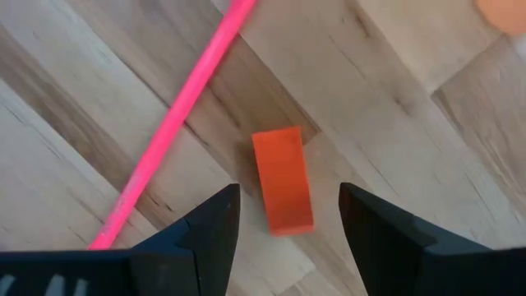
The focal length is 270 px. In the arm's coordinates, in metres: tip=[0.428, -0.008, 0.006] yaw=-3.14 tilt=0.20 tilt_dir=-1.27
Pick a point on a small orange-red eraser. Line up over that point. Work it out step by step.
Small orange-red eraser: pixel (283, 181)
Where the gripper would land: (293, 188)
Gap right in the image ≈ -0.004 m
Gap up in the image ≈ 0.003 m
Image right, in the arm's axes = (cos(yaw), sin(yaw)) = (cos(-3.14), sin(-3.14)) = (-1.000, -0.002)
Image up, in the arm's axes = (-sin(yaw), cos(yaw)) = (0.002, -1.000)
Move = gap right × image right + gap up × image up = -0.004 × (-1.000, -0.002) + 0.003 × (0.002, -1.000) = (0.004, -0.003) m
New position = tip + move = (0.428, -0.008) + (0.004, -0.003) = (0.432, -0.011) m
Distance to move = √(0.004² + (-0.003)²) = 0.005 m
Lined up before the move (within 0.02 m)? 0.005 < 0.02, so yes
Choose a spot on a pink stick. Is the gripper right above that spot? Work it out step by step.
Pink stick: pixel (177, 107)
Where the gripper would land: (293, 188)
Gap right in the image ≈ -0.049 m
Gap up in the image ≈ 0.034 m
Image right, in the arm's axes = (cos(yaw), sin(yaw)) = (cos(-3.14), sin(-3.14)) = (-1.000, -0.002)
Image up, in the arm's axes = (-sin(yaw), cos(yaw)) = (0.002, -1.000)
Move = gap right × image right + gap up × image up = -0.049 × (-1.000, -0.002) + 0.034 × (0.002, -1.000) = (0.049, -0.034) m
New position = tip + move = (0.428, -0.008) + (0.049, -0.034) = (0.477, -0.042) m
Distance to move = √(0.049² + (-0.034)²) = 0.060 m
Lined up (within 0.02 m)? 0.060 ≥ 0.02, so no
